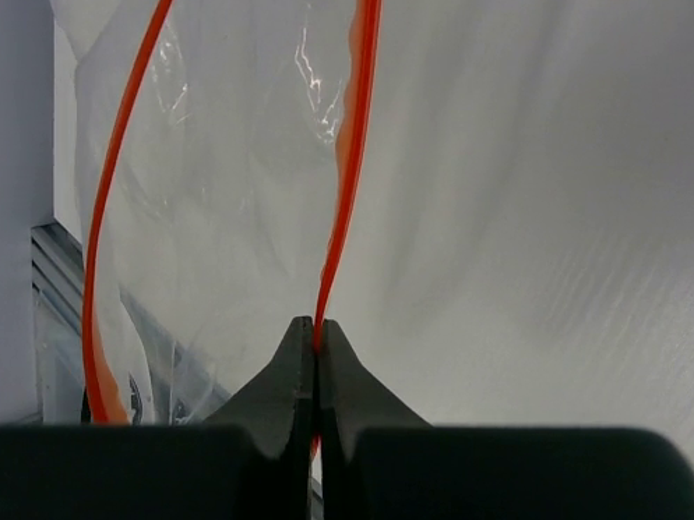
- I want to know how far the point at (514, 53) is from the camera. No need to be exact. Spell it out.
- twenty-one centimetres
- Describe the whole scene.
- A black gripper reaches in from the bottom, its fingertips meeting at an orange-red strip along a clear plastic sheet or bag. A second orange-red strip curves down the left side of the plastic. Behind it is a plain whitish surface, with some grey metallic-looking bars at the left.
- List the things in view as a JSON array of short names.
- ["black gripper", "clear plastic sheet or bag", "orange-red strips", "whitish surface", "grey metallic-looking bars"]
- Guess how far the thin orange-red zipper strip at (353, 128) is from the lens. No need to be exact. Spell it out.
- twenty-six centimetres
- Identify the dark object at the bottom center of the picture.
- It is a black two-fingered gripper with its fingertips brought together.
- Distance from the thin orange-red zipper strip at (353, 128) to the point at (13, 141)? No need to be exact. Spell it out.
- forty centimetres
